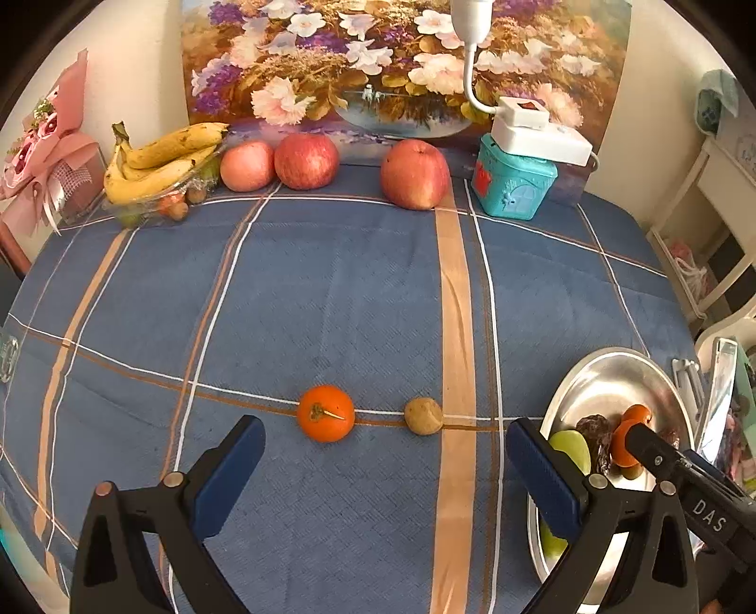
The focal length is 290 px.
### Regardless of apparent size in the photo, which is smaller, the small brown fruit at pixel <424, 416> or the small orange at pixel <326, 410>?
The small brown fruit

### From the viewpoint of the camera, is the small orange at pixel <326, 410> to the right or left of the teal box at pixel <510, 186>?
Left

### From the camera's view, to reach the steel bowl at pixel <610, 380>, which way must the small orange at pixel <326, 410> travel horizontally?
Right

### Does the small brown fruit at pixel <424, 416> have to move farther from or closer to the camera to get to the teal box at pixel <510, 186>?
Farther

### Keeping the steel bowl at pixel <610, 380> where it is, which way must the small brown fruit at pixel <424, 416> be moved to reach it, right or left?
Right

### The teal box at pixel <510, 186> is the target. Does the small orange at pixel <326, 410> need to go farther from the camera or closer to it to reach it? Answer with one word.
Farther

### Direction in the image for moving the steel bowl at pixel <610, 380> to the teal box at pixel <510, 186>? Answer up or down.
Up

### Image-space vertical direction of the teal box at pixel <510, 186> relative to the small orange at pixel <326, 410>: up or down?
Up

